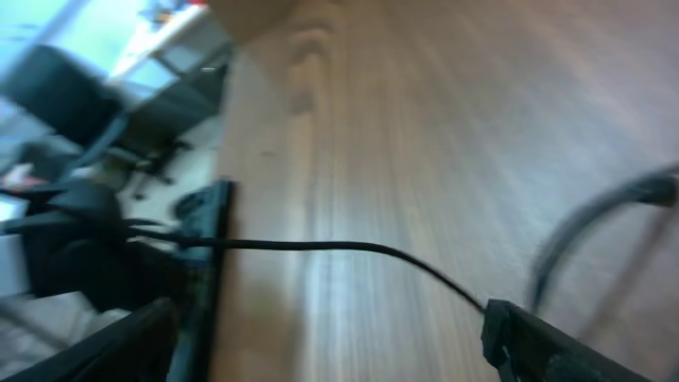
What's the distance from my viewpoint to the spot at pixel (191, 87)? 2336 mm
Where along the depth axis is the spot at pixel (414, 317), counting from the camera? 231 mm
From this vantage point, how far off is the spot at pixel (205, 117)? 2570 mm
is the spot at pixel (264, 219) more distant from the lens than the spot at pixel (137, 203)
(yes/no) No
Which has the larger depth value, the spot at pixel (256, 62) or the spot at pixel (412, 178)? The spot at pixel (256, 62)
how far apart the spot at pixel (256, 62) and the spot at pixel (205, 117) 2151 mm
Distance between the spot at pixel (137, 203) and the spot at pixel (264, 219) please 2606 mm
